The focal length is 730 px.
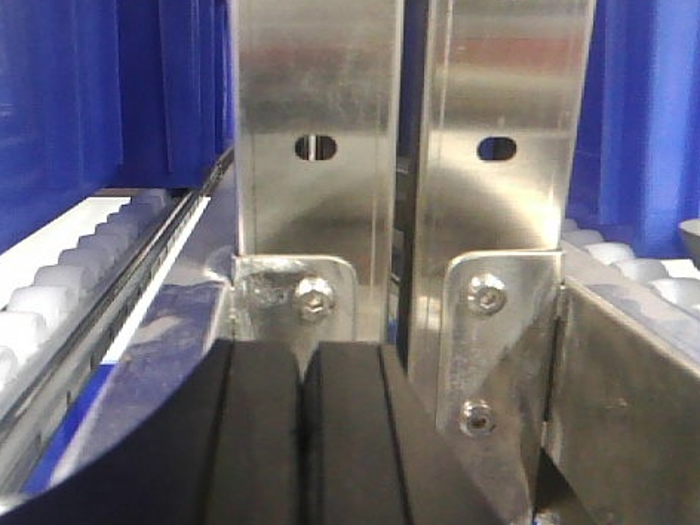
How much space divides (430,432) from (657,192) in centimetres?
35.4

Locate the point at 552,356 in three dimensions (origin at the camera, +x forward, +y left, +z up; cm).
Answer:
(25.8, -6.8, -3.2)

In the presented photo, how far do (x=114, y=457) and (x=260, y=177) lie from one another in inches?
5.14

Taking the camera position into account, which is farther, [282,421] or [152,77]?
[152,77]

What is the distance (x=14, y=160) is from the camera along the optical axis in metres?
0.352

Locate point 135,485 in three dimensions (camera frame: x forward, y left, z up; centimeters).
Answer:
(6.6, 1.9, -2.0)

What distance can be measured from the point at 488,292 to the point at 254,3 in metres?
0.112

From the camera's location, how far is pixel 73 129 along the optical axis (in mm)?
423

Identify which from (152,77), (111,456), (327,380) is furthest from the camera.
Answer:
(152,77)

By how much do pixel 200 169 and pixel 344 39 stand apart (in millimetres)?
422

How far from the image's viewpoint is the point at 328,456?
0.076 meters

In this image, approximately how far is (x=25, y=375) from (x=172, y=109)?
0.297 metres

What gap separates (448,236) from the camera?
0.225 meters

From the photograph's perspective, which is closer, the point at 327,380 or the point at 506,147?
the point at 327,380

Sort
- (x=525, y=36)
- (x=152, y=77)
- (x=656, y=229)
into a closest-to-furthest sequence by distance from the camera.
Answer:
(x=525, y=36) < (x=656, y=229) < (x=152, y=77)

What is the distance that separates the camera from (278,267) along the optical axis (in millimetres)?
201

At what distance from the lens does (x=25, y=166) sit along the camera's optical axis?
1.208ft

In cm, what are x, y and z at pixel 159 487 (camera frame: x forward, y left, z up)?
(6.6, 1.7, -2.0)

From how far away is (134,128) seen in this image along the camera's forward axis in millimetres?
564

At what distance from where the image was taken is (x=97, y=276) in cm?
45.1

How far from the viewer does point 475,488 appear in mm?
75

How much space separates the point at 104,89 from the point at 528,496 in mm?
382
